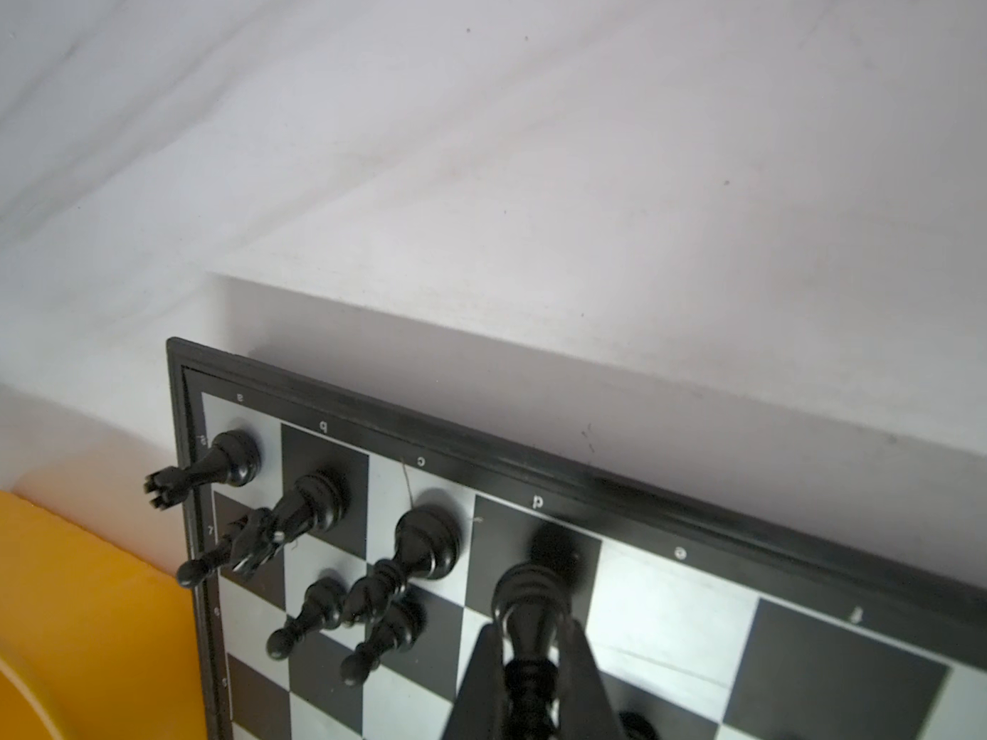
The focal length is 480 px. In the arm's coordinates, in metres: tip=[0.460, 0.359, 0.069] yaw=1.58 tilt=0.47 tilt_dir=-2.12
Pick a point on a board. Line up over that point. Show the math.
Board: at (836, 675)
Where the gripper would land: (537, 618)
Error right in the picture ≈ 0.060 m
Error up in the picture ≈ -0.012 m
Picture right, in the arm's axes = (cos(yaw), sin(yaw)) = (cos(1.58), sin(1.58)) = (-0.009, 1.000)
Picture up, in the arm's axes = (-sin(yaw), cos(yaw)) = (-1.000, -0.009)
Move = error right * picture right + error up * picture up = 0.060 * (-0.009, 1.000) + (-0.012) * (-1.000, -0.009) = (0.011, 0.060) m
New position = tip + move = (0.460, 0.359) + (0.011, 0.060) = (0.471, 0.419) m
Distance to move = sqrt(0.011^2 + 0.060^2) = 0.061 m
Lined up before moving (within 0.02 m)? 0.061 >= 0.02, so no
